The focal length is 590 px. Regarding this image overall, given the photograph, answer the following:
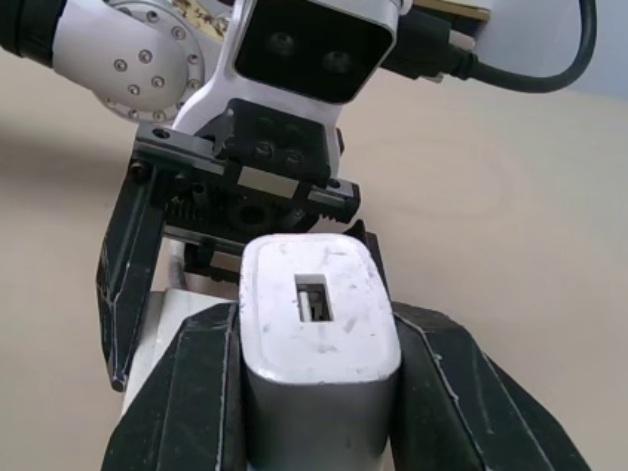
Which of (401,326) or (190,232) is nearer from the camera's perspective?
(401,326)

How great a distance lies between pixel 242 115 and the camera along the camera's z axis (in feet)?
0.591

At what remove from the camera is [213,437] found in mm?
61

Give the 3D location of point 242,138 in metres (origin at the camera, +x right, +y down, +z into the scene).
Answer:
(-0.021, -0.028, 0.174)

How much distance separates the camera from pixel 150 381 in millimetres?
70

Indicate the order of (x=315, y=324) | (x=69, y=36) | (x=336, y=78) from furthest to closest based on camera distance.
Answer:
(x=69, y=36)
(x=336, y=78)
(x=315, y=324)

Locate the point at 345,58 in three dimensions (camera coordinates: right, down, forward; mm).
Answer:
(8, -48, 166)

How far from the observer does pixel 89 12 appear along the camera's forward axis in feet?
0.789

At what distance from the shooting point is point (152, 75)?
0.251 metres

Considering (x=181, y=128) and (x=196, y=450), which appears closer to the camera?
(x=196, y=450)

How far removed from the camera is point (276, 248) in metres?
0.096

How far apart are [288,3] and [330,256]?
85 millimetres

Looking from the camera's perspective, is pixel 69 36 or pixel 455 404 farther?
pixel 69 36

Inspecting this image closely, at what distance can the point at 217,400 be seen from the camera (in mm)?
66

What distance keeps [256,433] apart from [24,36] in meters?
0.230

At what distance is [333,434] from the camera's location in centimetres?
7.9

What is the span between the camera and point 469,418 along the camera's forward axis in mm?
65

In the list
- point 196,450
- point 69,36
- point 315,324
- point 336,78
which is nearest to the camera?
point 196,450

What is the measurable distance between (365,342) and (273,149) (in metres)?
0.105

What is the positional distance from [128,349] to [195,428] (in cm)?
8.2

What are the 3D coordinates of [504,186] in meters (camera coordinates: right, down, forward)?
(0.132, -0.034, 0.428)

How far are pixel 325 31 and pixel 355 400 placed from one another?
0.366 ft
